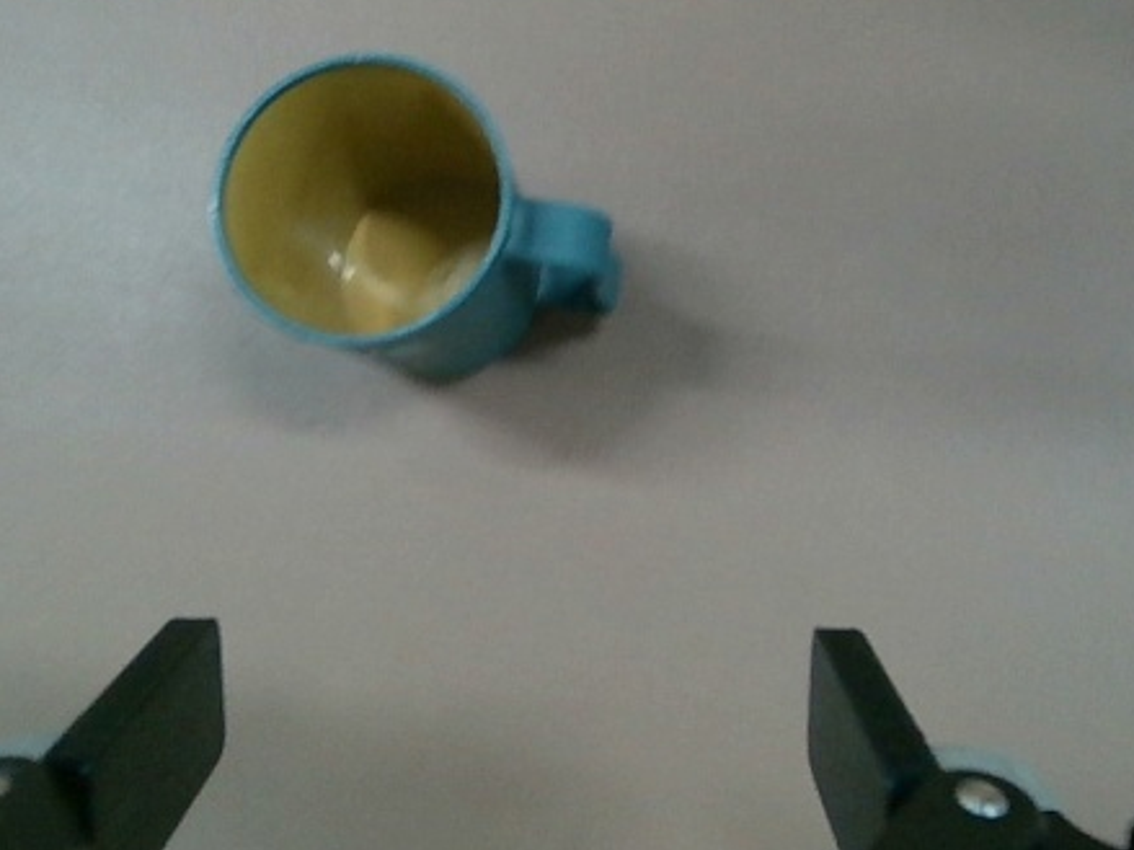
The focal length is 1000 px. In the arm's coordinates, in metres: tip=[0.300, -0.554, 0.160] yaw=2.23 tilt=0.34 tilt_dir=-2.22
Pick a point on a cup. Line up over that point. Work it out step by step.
Cup: pixel (381, 233)
Spot straight below the gripper: (601, 614)
Gap right in the picture ≈ -0.075 m
Gap up in the picture ≈ 0.132 m
Picture right, in the arm's axes = (cos(yaw), sin(yaw)) = (cos(2.23), sin(2.23)) = (-0.612, 0.790)
Picture up, in the arm's axes = (-sin(yaw), cos(yaw)) = (-0.790, -0.612)
Move = gap right × picture right + gap up × picture up = -0.075 × (-0.612, 0.790) + 0.132 × (-0.790, -0.612) = (-0.058, -0.140) m
Target = tip + move = (0.300, -0.554) + (-0.058, -0.140) = (0.242, -0.694) m
Distance to move = √((-0.058)² + (-0.140)²) = 0.152 m
Already lined up (within 0.02 m)? 0.152 ≥ 0.02, so no
